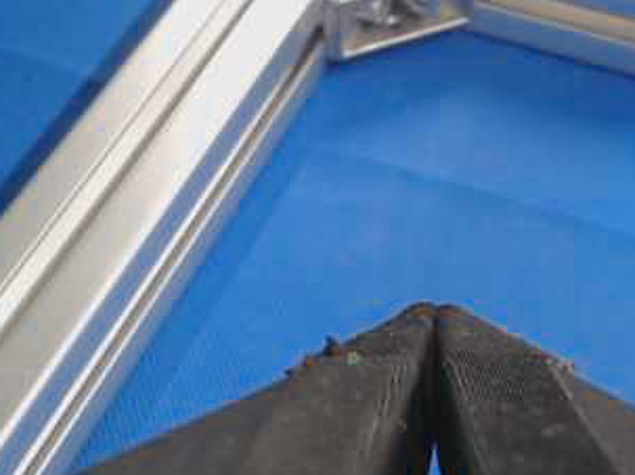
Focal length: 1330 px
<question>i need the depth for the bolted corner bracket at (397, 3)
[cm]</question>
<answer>around 33.4 centimetres</answer>
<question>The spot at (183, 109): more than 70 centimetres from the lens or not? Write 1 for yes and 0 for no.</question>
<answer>0</answer>
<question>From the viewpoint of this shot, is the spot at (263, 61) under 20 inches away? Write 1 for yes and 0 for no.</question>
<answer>1</answer>
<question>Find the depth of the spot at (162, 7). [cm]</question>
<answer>around 35.8 centimetres</answer>
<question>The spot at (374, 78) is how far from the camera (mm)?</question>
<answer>around 339 millimetres</answer>
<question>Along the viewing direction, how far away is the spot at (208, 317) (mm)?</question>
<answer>around 287 millimetres</answer>
